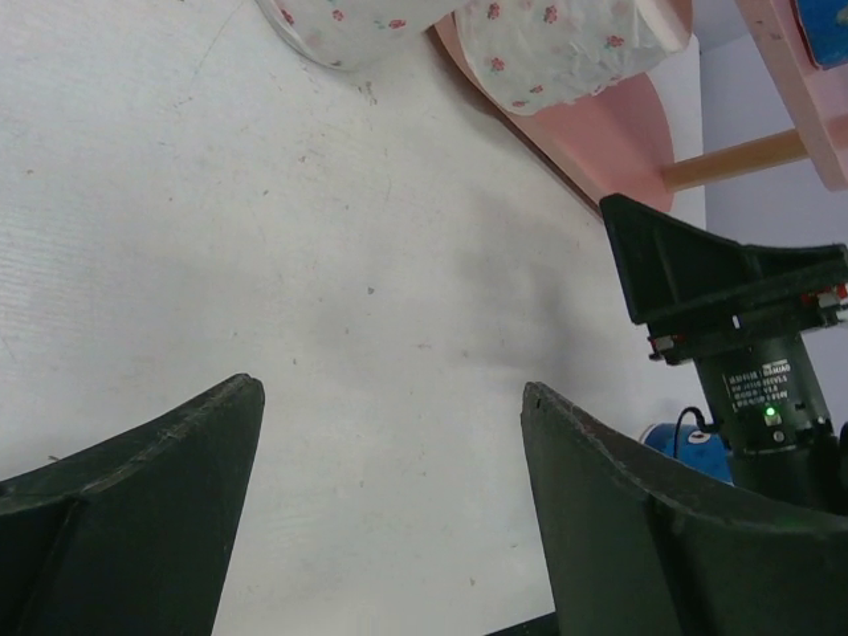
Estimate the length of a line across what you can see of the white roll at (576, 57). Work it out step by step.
Physical span ~ 12.4 cm
Opposite edges: (465, 57), (664, 57)
Apparent span = 664 - 465 = 199 px
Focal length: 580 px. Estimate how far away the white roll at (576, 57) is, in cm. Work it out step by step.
Depth = focal length * physical span / apparent span = 580 * 12.4 / 199 = 36.1 cm
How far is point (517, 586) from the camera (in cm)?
42.4
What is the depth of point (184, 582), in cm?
10.1
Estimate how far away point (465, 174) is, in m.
0.423
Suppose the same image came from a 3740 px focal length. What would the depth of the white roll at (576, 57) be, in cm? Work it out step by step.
Depth = focal length * physical span / apparent span = 3740 * 12.4 / 199 = 233.0 cm
